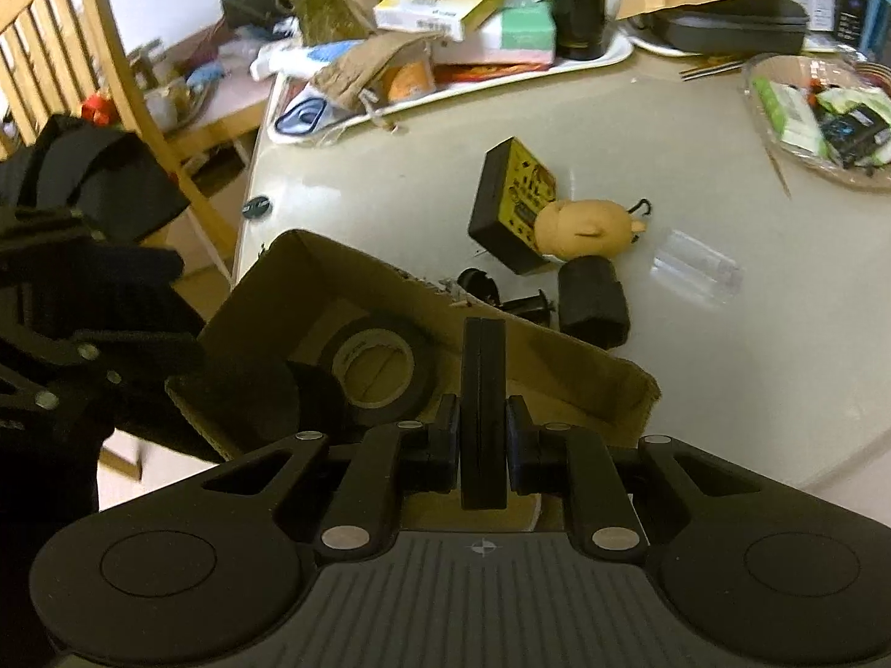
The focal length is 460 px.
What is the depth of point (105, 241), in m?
0.161
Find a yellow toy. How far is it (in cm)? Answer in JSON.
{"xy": [581, 228], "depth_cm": 27.0}
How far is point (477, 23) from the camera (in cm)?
42.2
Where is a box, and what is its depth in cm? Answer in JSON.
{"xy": [449, 3], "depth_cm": 40.7}
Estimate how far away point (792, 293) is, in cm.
28.8
